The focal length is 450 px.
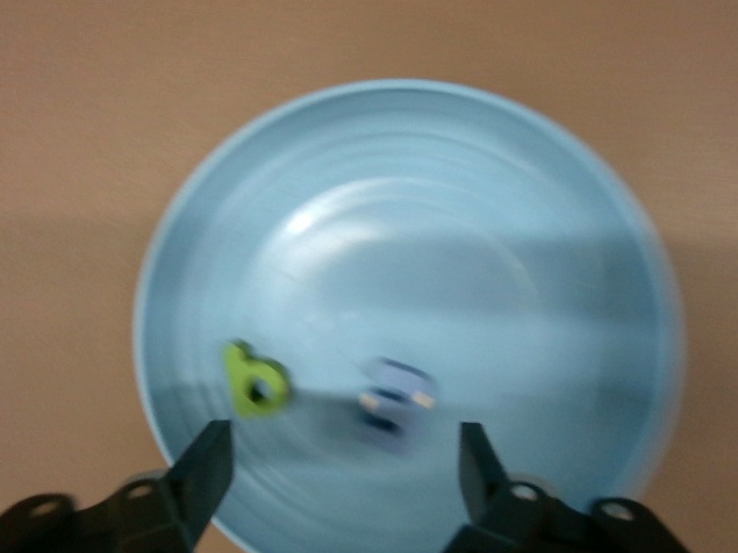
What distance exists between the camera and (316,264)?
7.42 inches

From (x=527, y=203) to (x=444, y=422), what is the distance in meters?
0.096

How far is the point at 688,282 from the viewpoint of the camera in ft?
0.592

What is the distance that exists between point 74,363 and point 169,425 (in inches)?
2.61

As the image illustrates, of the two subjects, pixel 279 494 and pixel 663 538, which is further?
pixel 279 494

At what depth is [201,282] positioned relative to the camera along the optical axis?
187mm

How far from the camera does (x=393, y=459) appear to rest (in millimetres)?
194

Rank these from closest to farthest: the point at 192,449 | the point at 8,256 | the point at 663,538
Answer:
the point at 663,538 < the point at 192,449 < the point at 8,256

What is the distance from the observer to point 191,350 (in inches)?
7.52

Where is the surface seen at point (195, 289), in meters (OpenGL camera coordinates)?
(-0.072, -0.006, -0.187)

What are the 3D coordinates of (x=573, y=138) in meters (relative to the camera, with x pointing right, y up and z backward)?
(0.082, 0.055, -0.179)

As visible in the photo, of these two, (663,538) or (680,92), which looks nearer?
(663,538)

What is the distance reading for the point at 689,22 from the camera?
0.171 m

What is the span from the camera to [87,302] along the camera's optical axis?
20.6 centimetres

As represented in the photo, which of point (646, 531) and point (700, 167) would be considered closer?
point (646, 531)

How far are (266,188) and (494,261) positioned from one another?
0.315 ft

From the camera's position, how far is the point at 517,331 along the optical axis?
0.602 ft

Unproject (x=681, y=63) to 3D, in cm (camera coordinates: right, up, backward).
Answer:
(12.1, 8.3, -17.3)

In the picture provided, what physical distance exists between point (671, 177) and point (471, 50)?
0.309 feet

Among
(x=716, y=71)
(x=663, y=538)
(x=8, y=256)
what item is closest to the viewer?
(x=663, y=538)

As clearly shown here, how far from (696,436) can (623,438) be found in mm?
48

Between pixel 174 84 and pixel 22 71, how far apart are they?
6.9cm

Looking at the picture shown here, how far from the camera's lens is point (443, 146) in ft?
0.569
